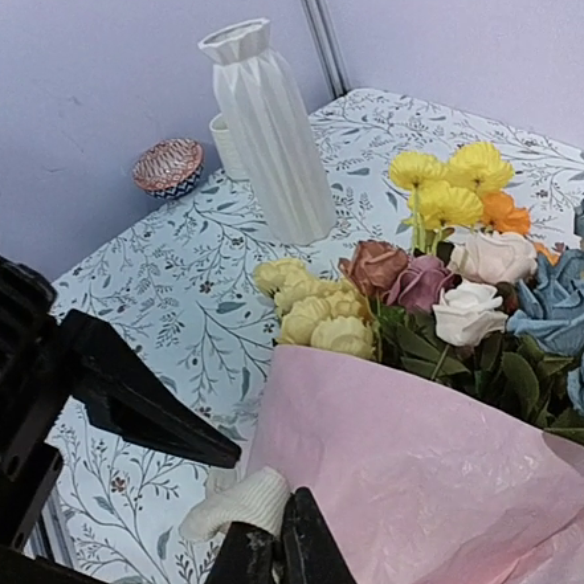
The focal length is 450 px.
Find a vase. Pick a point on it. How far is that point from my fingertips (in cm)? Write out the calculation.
Where the fingertips would meet: pixel (276, 504), depth: about 9.3 cm
Vase: pixel (256, 88), depth: about 37.8 cm
Forward = object depth - fingertip depth = 37.8 - 9.3 = 28.5 cm
Right of the fingertips: about -1.4 cm
Down from the fingertips: about -21.7 cm
Total distance = sqrt(forward^2 + right^2 + down^2) = sqrt(28.5^2 + (-1.4)^2 + (-21.7)^2) = 35.8 cm
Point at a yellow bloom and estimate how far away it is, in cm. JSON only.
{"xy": [478, 170], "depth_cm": 37.6}
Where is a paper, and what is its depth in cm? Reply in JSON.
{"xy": [444, 494], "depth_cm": 18.4}
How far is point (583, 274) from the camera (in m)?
0.23
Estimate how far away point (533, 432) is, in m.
0.18
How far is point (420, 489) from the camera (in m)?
0.19
